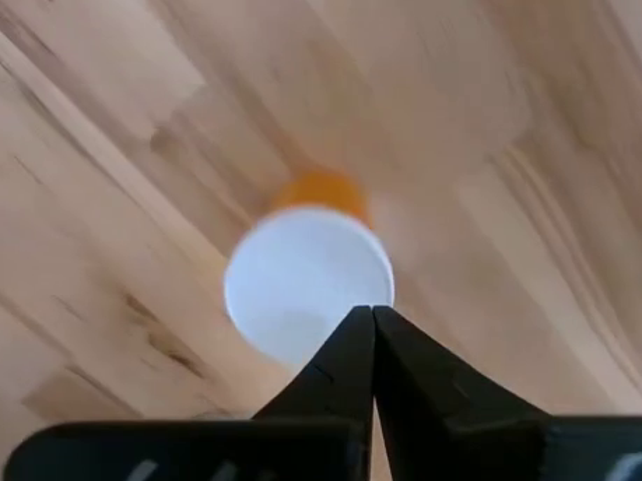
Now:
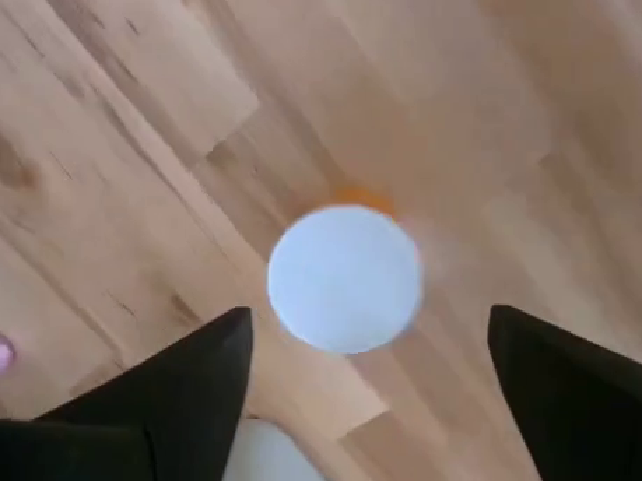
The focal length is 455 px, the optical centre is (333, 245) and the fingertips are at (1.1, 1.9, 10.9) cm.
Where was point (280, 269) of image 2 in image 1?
[237, 276]
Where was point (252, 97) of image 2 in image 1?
[195, 72]
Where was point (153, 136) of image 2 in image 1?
[80, 119]
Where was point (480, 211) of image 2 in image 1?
[450, 194]
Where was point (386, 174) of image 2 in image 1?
[351, 155]
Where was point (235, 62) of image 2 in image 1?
[173, 30]
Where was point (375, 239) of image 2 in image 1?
[337, 243]
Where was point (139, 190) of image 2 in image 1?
[72, 181]
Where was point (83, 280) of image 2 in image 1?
[19, 283]
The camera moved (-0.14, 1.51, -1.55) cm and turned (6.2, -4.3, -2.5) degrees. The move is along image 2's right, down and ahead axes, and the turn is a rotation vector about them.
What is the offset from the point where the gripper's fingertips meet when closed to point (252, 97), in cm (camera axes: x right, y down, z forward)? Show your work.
Match in image 1: (195, 72)
Lens distortion: small
Corrected for the turn = (195, 72) rotated by (-6.2, 4.3, 2.5) degrees = (242, 124)
Parallax in y = 124 - 97 = 27 px
Pixels from centre = 124 - 245 = -121 px
Depth = (focal length × move down - pixels from centre × move ahead) / parallax = (455 × 1.51 - (-121) × (-1.55)) / 27 = (687.05 - 187.55) / 27 = 499.5 / 27 = 18.5 cm
Right of the camera = (x - centre x) × depth / focal length = (252 - 333) × 18.5 / 455 = -3.3 cm
Down from the camera = (y - centre y) × depth / focal length = (97 - 245) × 18.5 / 455 = -6.0 cm
Offset = (right, down, depth) - fingertips = (-3.3, -6.0, 18.5) - (1.1, 1.9, 10.9) = (-4.4, -7.9, 7.6) cm
Between the fingers? no
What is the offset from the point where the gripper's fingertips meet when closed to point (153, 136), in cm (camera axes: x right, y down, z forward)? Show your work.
Match in image 1: (80, 119)
Lens distortion: small
Corrected for the turn = (80, 119) rotated by (-6.2, 4.3, 2.5) degrees = (133, 165)
Parallax in y = 165 - 136 = 29 px
Pixels from centre = 165 - 245 = -80 px
Depth = (focal length × move down - pixels from centre × move ahead) / parallax = (455 × 1.51 - (-80) × (-1.55)) / 29 = (687.05 - 124) / 29 = 563.05 / 29 = 19.4 cm
Right of the camera = (x - centre x) × depth / focal length = (153 - 333) × 19.4 / 455 = -7.7 cm
Down from the camera = (y - centre y) × depth / focal length = (136 - 245) × 19.4 / 455 = -4.6 cm
Offset = (right, down, depth) - fingertips = (-7.7, -4.6, 19.4) - (1.1, 1.9, 10.9) = (-8.8, -6.5, 8.5) cm
Between the fingers? no
